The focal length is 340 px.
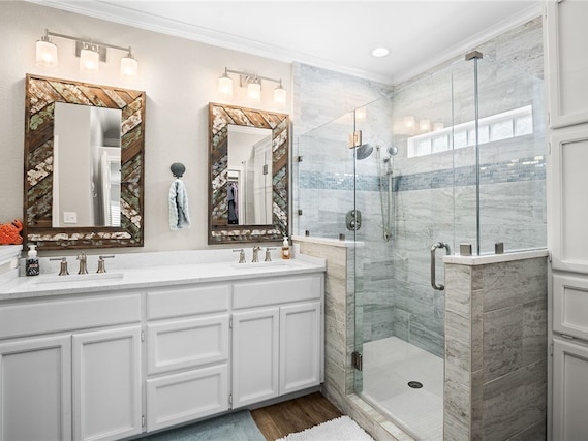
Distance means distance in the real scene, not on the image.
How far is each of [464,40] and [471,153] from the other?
1507 mm

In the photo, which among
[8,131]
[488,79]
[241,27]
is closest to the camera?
[488,79]

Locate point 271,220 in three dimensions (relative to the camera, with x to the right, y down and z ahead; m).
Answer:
(-0.19, 0.00, 2.90)

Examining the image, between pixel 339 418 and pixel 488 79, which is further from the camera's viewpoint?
pixel 339 418

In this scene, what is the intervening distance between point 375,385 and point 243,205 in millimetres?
1653

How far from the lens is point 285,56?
2.92 m

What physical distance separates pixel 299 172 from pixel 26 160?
1.90 meters

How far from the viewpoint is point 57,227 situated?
2.23 meters

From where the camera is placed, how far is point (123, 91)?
2386mm

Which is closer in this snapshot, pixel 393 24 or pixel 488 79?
pixel 488 79

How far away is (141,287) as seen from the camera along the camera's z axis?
1.92 metres

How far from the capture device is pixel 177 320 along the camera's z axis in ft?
6.56

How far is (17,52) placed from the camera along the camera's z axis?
216cm

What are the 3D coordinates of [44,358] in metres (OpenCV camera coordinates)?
(-1.25, 0.70, 1.74)

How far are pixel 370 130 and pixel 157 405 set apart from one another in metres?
2.16

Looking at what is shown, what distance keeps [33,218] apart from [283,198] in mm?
1740

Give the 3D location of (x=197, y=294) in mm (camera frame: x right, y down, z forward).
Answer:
(-577, 448, 2047)

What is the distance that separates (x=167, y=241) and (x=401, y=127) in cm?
186

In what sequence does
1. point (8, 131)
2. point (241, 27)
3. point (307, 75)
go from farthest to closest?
point (307, 75) > point (241, 27) > point (8, 131)

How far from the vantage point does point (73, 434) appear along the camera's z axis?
1.79 metres

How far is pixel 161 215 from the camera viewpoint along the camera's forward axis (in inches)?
99.8

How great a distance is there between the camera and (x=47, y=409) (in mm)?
1739
